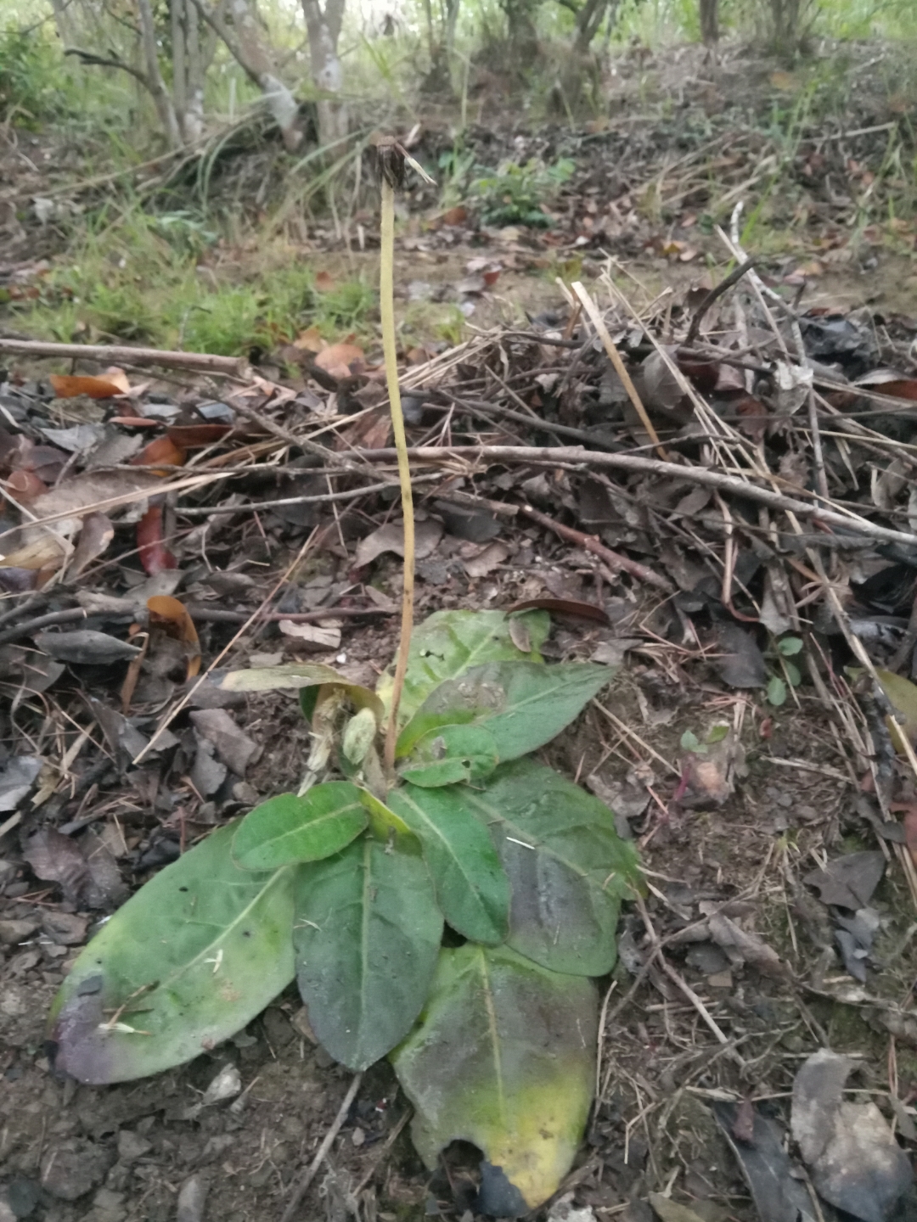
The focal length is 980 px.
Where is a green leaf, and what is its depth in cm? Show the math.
Location: (503, 1068)
Edge pixels: (491, 951), (520, 1213)
Apparent size = √((520 - 491)² + (1213 - 951)²) = 264 px
Actual size ≈ 10.0 cm
Depth = focal length · actual size / apparent size = 980 · 10.0 / 264 = 37.1 cm
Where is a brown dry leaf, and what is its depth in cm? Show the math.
Location: (563, 608)
Edge pixels: (506, 608), (606, 616)
Apparent size = √((606 - 506)² + (616 - 608)²) = 100 px
Actual size ≈ 5.0 cm
Depth = focal length · actual size / apparent size = 980 · 5.0 / 100 = 49.0 cm
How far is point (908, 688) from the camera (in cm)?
45.2
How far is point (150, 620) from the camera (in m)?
0.492
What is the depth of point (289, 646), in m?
0.494
